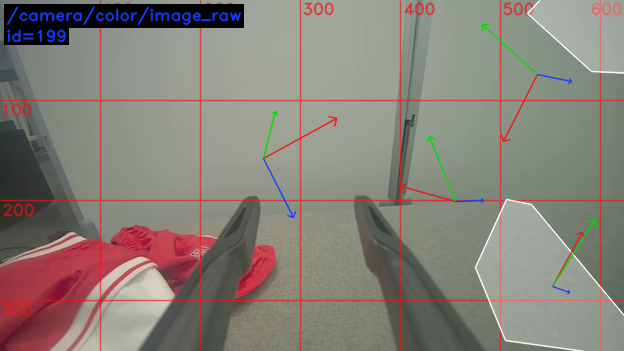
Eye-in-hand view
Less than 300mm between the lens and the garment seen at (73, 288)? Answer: Yes
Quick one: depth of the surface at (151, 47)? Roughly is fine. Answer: Its depth is about 566mm.
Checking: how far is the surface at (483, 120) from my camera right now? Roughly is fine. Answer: It's roughly 708mm from the lens.
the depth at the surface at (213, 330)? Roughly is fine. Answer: Its depth is about 61mm.
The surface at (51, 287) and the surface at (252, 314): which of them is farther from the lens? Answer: I'd go with the surface at (252, 314).
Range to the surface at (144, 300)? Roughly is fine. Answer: About 193mm from the camera.
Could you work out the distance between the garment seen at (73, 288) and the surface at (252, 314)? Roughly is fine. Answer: I'd say 152mm.
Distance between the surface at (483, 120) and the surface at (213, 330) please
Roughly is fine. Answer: roughly 877mm
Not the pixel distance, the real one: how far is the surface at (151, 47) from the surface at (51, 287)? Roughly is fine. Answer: Best guess: 609mm.
